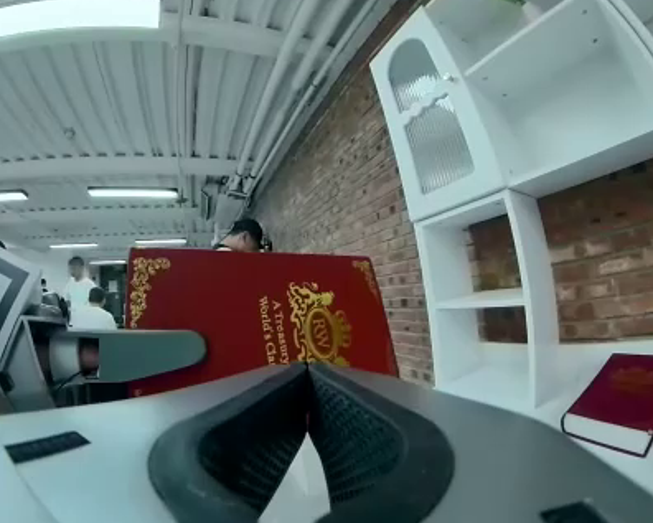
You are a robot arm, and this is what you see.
Question: How far from the camera would you say the spot at pixel (172, 50) is, in cm? Roughly is fine.
Answer: 131 centimeters.

Question: Give me the depth of the spot at pixel (365, 116). I need it in cm. Roughly is fine.
Answer: 135 centimeters.

Question: The spot at pixel (157, 124) is how far from the camera, in cm? Roughly is fine.
Answer: 210 centimeters.

Question: Of the red book at pixel (253, 312) and the spot at pixel (330, 314), which is a longer way from the camera?
Answer: The spot at pixel (330, 314).

